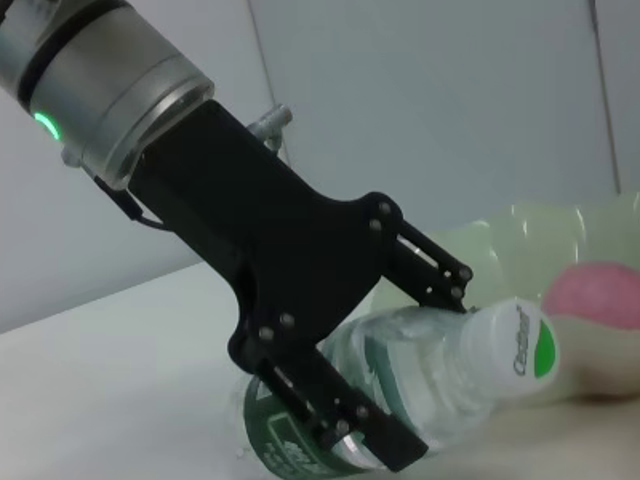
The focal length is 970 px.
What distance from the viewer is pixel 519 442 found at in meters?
0.45

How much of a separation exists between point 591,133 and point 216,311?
1.016ft

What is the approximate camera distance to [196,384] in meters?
0.61

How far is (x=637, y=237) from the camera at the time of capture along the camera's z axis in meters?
0.59

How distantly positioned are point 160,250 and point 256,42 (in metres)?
0.22

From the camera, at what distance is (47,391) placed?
655mm

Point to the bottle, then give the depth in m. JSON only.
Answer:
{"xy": [501, 352], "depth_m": 0.338}

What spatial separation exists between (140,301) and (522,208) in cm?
35.7

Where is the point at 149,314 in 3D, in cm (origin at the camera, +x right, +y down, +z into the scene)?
(-13.7, 6.0, 78.1)

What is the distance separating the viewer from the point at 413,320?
0.36 meters

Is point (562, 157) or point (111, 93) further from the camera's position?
point (562, 157)

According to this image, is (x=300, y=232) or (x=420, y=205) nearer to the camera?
(x=300, y=232)

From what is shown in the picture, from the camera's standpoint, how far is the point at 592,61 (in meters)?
0.61

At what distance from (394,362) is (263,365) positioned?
50mm

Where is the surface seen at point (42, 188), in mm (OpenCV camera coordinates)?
(-243, -46, 852)

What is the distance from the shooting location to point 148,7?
2.863ft

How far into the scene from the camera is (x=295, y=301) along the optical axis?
0.34 m

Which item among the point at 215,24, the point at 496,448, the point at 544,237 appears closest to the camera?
the point at 496,448
